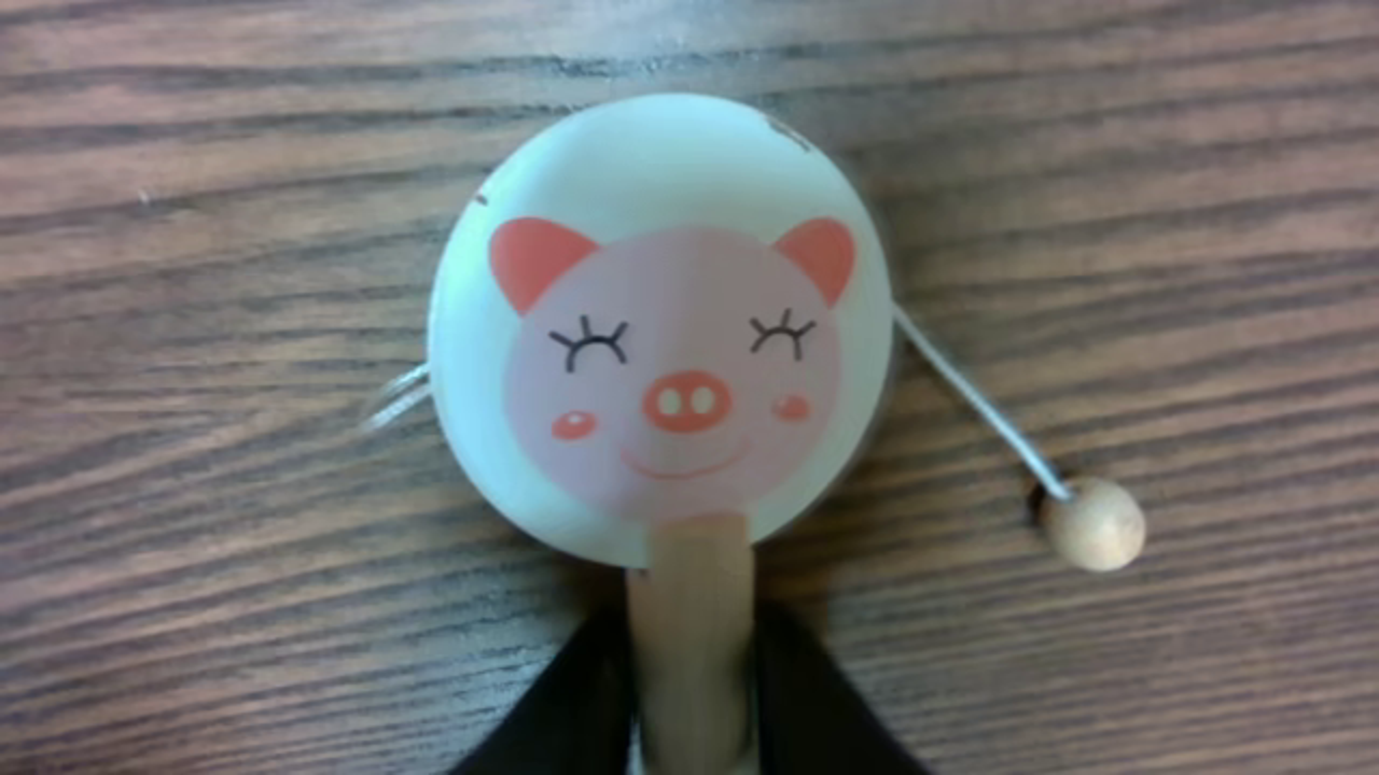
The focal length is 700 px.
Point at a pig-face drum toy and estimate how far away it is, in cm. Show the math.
Position in the image: (658, 336)
Edges: (432, 379), (887, 274)
Size in pixels = sqrt((887 - 432)^2 + (379 - 274)^2) = 467 px
Real size: about 4.9 cm
Depth = focal length * real size / size in pixels = 700 * 4.9 / 467 = 7.3 cm
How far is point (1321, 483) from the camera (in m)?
0.093
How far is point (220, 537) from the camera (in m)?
0.092
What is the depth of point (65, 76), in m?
0.078
